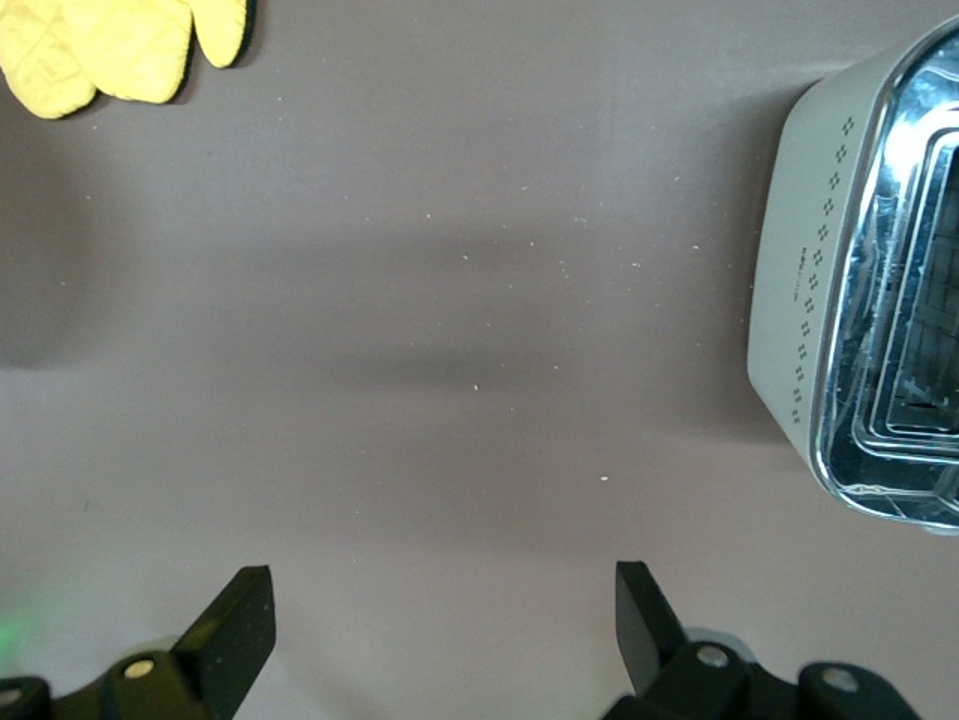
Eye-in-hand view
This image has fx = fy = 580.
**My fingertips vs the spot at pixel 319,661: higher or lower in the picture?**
Higher.

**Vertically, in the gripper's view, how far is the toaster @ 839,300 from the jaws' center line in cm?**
Up: 7.6 cm.

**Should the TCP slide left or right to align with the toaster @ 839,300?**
Right.

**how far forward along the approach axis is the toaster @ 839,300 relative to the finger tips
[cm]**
12.9 cm.

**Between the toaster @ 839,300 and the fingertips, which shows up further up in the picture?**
The toaster @ 839,300.

